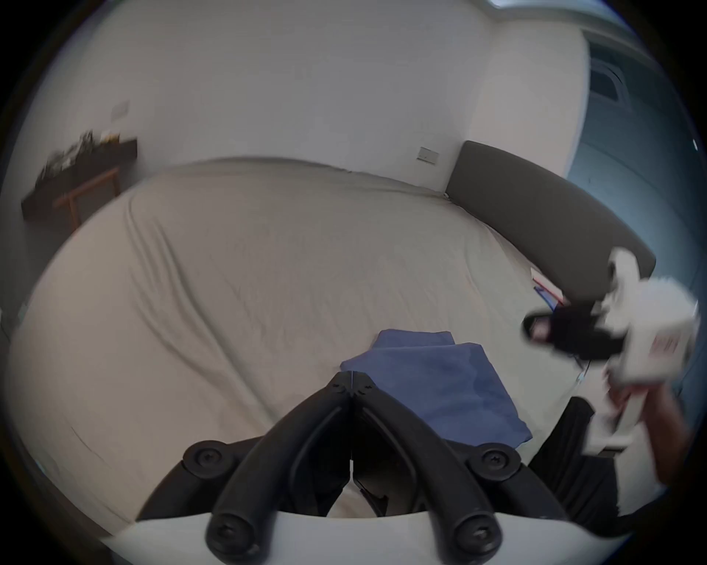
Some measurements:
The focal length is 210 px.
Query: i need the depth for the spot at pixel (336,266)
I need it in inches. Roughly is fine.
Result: Roughly 16 inches.
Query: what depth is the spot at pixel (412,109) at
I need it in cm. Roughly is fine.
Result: About 103 centimetres from the camera.
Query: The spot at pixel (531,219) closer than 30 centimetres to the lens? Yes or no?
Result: No
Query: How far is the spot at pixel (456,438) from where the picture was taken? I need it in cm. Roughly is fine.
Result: 18 centimetres or so.
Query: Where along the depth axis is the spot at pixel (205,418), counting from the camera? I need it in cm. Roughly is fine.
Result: It's about 15 centimetres away.
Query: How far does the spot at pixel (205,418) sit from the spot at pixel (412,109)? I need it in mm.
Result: About 1656 millimetres apart.
